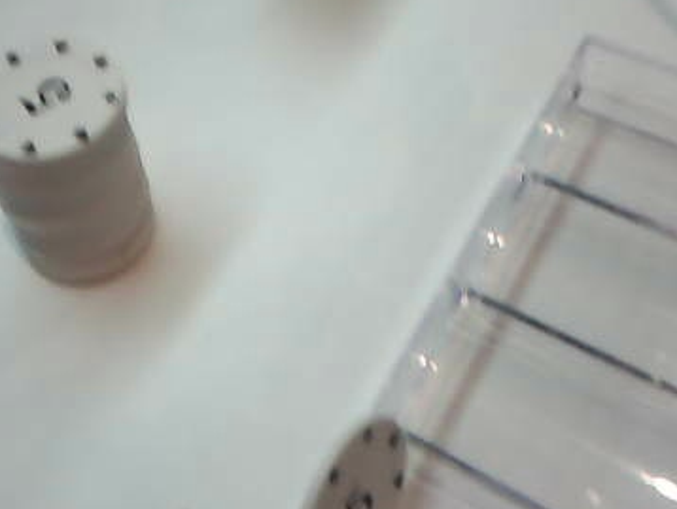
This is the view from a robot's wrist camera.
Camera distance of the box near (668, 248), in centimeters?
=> 23.5 cm
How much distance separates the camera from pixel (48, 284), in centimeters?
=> 23.7 cm
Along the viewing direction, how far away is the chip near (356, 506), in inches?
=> 7.2 in
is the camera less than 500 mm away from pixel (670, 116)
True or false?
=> true
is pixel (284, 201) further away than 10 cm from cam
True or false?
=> true
